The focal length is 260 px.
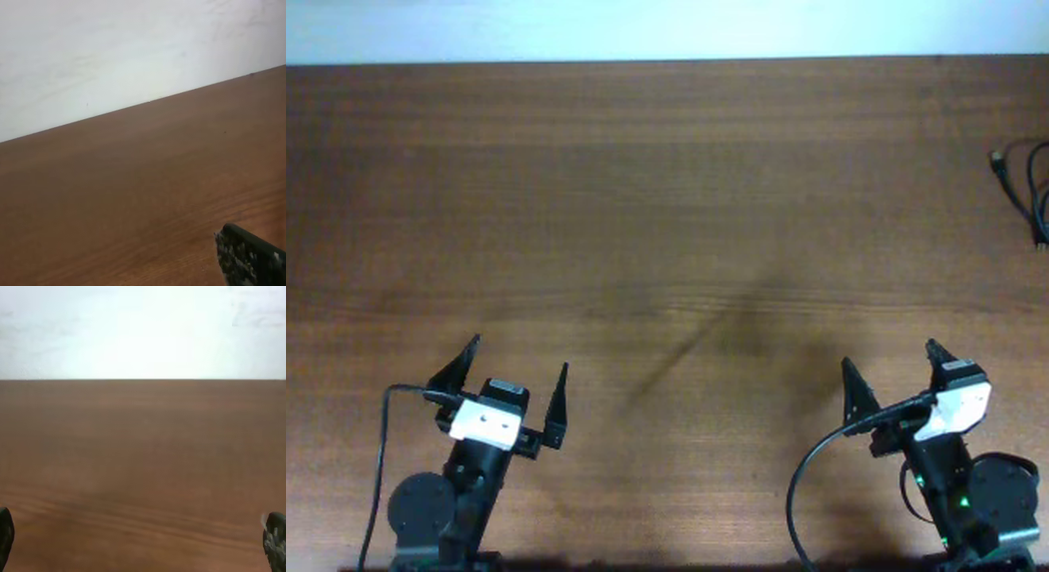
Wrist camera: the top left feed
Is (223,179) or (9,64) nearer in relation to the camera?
(223,179)

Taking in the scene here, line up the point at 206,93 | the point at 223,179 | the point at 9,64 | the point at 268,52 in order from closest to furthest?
the point at 223,179, the point at 9,64, the point at 206,93, the point at 268,52

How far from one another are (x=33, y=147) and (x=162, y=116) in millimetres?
294

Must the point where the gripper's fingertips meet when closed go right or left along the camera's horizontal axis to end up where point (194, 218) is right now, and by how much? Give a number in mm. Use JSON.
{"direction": "right", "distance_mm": 78}

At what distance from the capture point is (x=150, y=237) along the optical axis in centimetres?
30.8

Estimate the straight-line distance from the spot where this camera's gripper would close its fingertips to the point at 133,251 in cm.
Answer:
21.7

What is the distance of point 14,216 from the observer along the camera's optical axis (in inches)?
13.74

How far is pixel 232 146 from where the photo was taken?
465 mm

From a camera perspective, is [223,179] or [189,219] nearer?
[189,219]

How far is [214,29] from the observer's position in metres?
0.674

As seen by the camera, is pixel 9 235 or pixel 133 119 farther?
pixel 133 119

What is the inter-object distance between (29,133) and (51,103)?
0.092m

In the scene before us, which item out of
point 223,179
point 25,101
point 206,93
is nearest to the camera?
point 223,179

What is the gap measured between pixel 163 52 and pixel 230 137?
27.9 cm

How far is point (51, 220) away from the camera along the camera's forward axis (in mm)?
339

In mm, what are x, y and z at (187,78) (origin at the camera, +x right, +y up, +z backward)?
(111, 169, -700)

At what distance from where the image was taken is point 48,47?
0.525m

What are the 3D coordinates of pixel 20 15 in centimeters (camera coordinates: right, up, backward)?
(-24.2, 25.5, -48.0)

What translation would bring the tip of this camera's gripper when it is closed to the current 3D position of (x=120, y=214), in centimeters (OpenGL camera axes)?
(-1.4, -6.1, -25.0)

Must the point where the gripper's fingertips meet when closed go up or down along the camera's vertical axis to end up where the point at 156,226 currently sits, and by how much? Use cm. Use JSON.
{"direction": "down", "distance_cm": 6.8}

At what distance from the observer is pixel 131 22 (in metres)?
0.581

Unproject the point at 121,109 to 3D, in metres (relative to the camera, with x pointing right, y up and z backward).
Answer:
(-0.057, 0.086, -0.657)

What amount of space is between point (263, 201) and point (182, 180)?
0.103 metres

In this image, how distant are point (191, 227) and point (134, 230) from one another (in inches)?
2.64

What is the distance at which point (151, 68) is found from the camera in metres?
0.645

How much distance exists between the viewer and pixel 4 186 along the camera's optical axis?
0.413 meters

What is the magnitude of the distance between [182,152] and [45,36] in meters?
0.365
